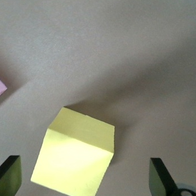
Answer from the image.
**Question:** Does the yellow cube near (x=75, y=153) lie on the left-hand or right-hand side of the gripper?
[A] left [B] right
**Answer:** A

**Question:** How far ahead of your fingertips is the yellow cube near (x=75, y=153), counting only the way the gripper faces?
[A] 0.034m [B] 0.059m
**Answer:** A

